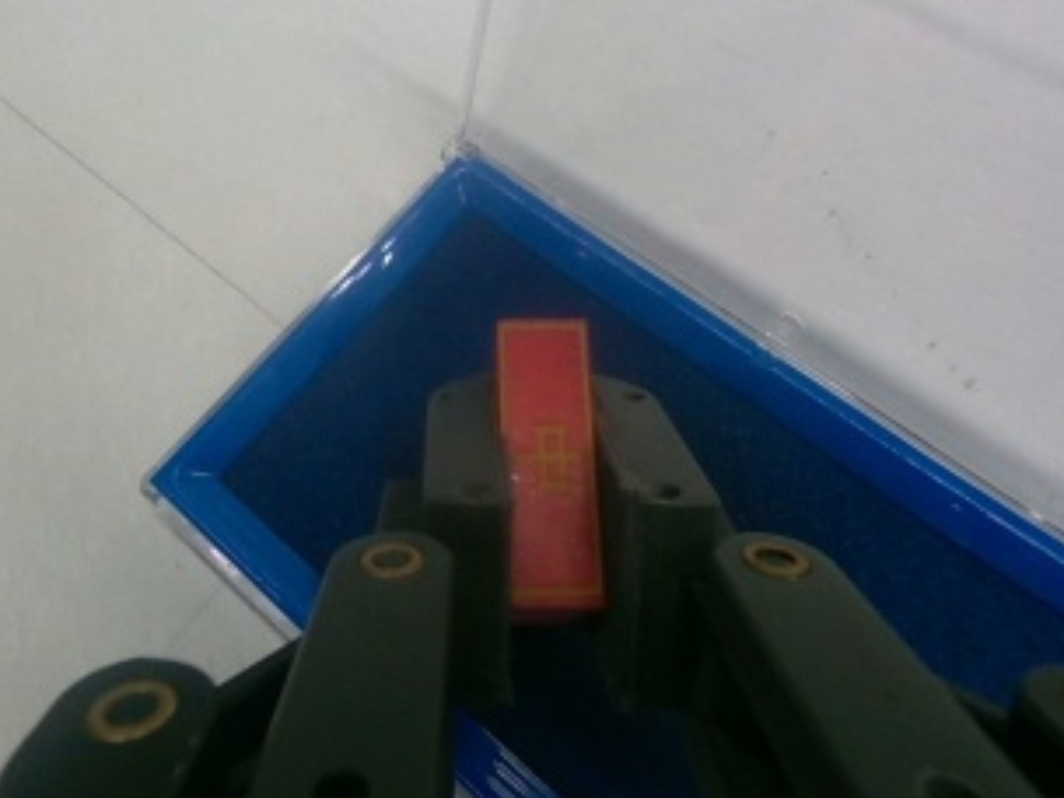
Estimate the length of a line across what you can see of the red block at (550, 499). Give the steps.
Real size ≈ 3.6 cm
Edges: (541, 321), (557, 615)
Size in pixels = √((557 − 541)² + (615 − 321)²) = 294 px
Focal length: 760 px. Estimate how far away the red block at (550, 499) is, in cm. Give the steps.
Distance from the camera = focal length × real size / size in pixels = 760 × 3.6 / 294 = 9.3 cm
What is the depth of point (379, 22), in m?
0.178
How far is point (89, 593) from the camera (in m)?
0.140
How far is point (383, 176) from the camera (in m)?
0.164
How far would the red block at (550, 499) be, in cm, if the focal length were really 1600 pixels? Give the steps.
Distance from the camera = focal length × real size / size in pixels = 1600 × 3.6 / 294 = 19.6 cm
